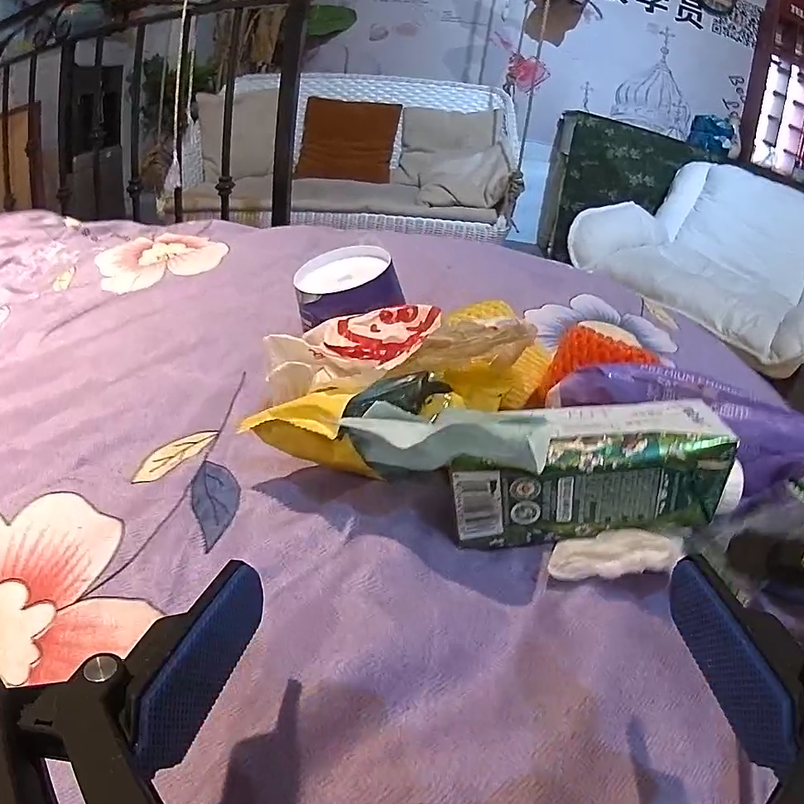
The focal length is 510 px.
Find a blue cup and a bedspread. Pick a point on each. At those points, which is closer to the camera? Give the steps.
Blue cup: at (350, 280), depth ≈ 28.9 cm
Bedspread: at (438, 740), depth ≈ 13.4 cm
Compare the depths: 13.4 < 28.9
Closer: bedspread
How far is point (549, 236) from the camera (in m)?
2.25
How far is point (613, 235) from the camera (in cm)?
128.9
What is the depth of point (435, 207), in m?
1.38
